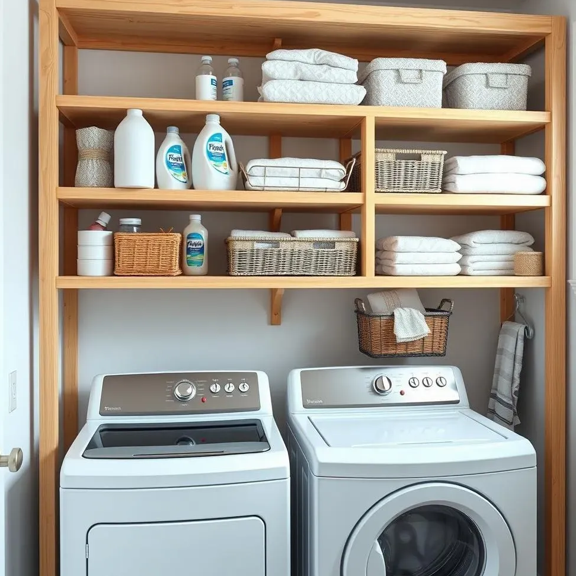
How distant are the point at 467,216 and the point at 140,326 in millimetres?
1441

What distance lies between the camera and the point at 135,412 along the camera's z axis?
2.05 m

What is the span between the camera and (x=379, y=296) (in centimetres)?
228

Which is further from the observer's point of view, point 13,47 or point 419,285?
point 419,285

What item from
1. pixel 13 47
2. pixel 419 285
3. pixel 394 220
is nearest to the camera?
pixel 13 47

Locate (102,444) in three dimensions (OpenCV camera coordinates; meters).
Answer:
(-0.61, 0.51, 1.92)

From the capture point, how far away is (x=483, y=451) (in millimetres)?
1794

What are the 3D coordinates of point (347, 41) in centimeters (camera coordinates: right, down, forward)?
(23, -94, 225)

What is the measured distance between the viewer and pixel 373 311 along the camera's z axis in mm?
2292

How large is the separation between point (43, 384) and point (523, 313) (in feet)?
6.13

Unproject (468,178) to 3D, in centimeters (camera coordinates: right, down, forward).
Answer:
(64, -39, 210)

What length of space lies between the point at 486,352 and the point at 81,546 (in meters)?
1.76

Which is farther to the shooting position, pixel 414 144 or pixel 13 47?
pixel 414 144

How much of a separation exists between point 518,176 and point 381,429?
1.02 metres

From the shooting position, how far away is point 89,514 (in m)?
1.64

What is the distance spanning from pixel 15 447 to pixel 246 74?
161 centimetres

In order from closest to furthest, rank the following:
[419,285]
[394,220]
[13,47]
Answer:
1. [13,47]
2. [419,285]
3. [394,220]

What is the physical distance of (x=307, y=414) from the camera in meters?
2.14

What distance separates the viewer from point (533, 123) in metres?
2.13

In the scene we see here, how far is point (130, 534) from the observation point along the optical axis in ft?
5.36

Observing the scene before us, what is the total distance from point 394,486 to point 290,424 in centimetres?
51

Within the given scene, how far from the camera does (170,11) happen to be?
6.39 ft
